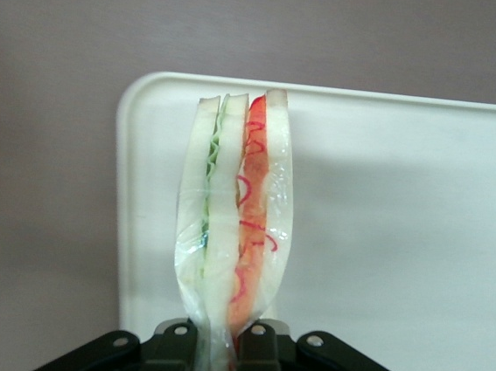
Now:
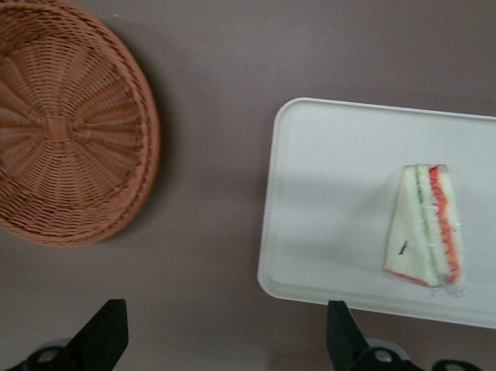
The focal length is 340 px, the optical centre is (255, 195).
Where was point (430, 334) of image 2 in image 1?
out of view
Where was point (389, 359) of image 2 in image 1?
on the gripper
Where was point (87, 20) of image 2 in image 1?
out of view
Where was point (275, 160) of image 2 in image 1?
[134, 185]
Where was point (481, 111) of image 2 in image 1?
[475, 97]
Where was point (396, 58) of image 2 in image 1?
[330, 3]
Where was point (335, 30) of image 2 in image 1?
out of view
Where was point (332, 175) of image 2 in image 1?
hidden
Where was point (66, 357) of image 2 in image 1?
on the gripper
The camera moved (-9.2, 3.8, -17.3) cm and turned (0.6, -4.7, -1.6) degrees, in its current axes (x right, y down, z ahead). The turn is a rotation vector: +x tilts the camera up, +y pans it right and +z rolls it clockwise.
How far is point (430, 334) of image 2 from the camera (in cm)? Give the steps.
Same point in image 1: out of view, so can't triangulate
Estimated depth ≈ 46.2 cm
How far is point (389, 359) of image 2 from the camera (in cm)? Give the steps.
Same point in image 1: it moves with the camera, so can't triangulate
Estimated depth ≈ 10.1 cm
